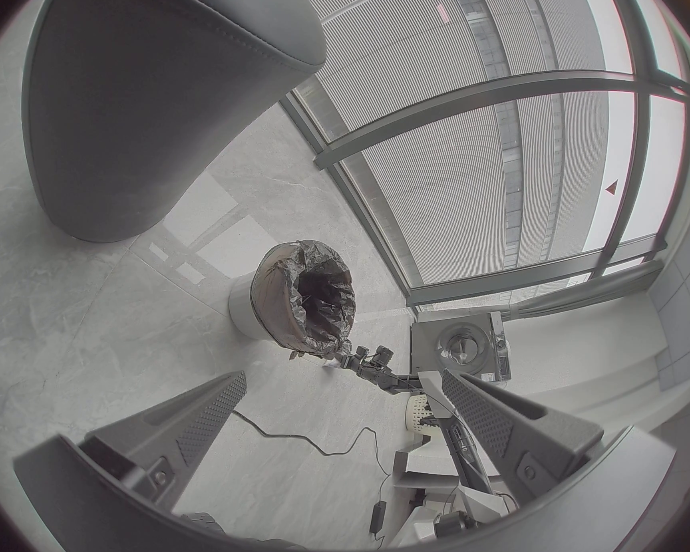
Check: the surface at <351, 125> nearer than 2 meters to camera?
Yes.

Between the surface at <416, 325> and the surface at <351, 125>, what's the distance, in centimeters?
Roughly 163.9 centimeters in a straight line.

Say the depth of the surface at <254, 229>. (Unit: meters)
Approximately 0.568 meters.

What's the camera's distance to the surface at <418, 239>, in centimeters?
Maybe 138.8 centimeters.

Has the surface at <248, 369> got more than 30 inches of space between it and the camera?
No.

